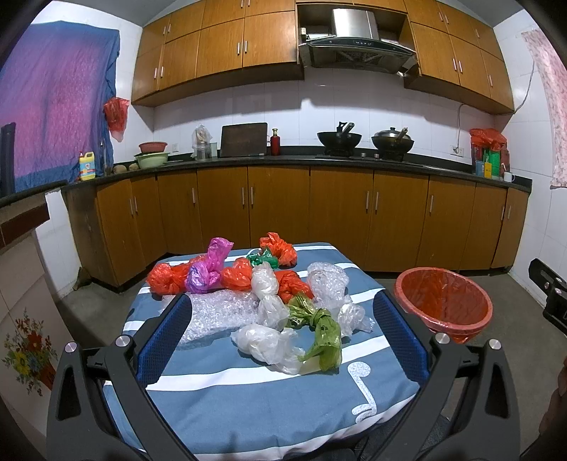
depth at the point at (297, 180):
1.258 meters
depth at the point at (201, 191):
1.392 meters
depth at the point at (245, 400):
0.209 meters
